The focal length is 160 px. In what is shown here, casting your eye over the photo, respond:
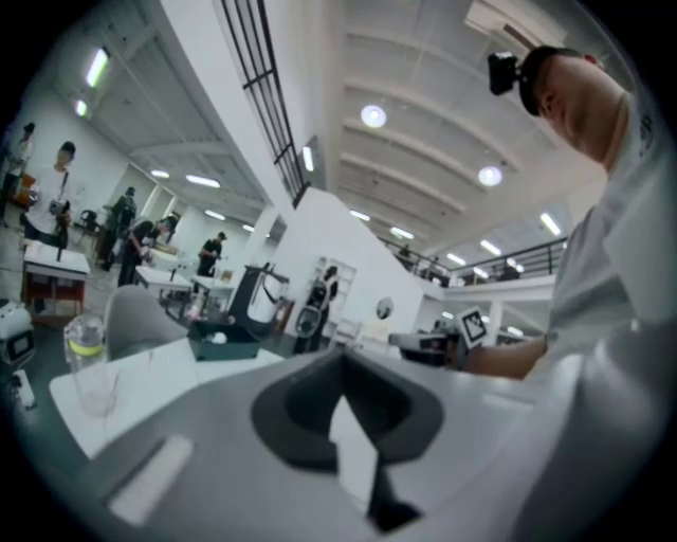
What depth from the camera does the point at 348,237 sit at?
155.08 inches

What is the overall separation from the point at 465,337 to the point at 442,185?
689.5 centimetres

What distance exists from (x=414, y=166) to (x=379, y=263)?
4.031 m

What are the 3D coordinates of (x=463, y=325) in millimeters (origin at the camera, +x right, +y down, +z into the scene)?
(229, 96, 241)

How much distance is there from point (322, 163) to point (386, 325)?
16.974 feet

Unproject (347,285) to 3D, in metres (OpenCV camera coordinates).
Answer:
(0.205, 0.291, 3.745)

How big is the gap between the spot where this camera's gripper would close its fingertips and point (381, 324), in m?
3.891

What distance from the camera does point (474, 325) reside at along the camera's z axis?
0.239 m

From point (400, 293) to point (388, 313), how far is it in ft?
1.957

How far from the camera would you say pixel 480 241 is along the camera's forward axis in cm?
554.5

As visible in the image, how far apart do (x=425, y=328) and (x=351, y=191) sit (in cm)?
729.0

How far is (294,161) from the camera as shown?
3221 mm

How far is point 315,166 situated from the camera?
217.50 inches

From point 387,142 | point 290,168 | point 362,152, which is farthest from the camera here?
point 362,152

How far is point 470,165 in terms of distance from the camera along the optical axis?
365.4cm

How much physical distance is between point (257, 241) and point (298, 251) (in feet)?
3.531

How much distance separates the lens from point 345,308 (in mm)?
3692

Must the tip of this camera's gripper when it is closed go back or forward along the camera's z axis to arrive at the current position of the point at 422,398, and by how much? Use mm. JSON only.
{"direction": "back", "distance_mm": 56}

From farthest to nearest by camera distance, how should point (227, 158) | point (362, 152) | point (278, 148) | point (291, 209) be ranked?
point (362, 152), point (291, 209), point (278, 148), point (227, 158)

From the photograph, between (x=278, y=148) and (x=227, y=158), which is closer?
(x=227, y=158)

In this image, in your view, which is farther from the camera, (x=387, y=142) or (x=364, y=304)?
(x=387, y=142)

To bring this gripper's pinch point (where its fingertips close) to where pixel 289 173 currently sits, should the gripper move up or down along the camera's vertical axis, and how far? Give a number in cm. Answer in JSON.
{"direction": "up", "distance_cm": 237.2}

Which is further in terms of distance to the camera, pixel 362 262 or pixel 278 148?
pixel 362 262

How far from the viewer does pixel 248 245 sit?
290.2cm

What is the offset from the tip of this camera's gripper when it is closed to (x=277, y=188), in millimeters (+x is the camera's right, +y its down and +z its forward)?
(-1203, -1700, 2689)

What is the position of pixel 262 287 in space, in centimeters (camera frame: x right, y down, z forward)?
(-123.5, 23.5, 244.6)

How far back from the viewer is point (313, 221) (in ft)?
12.933
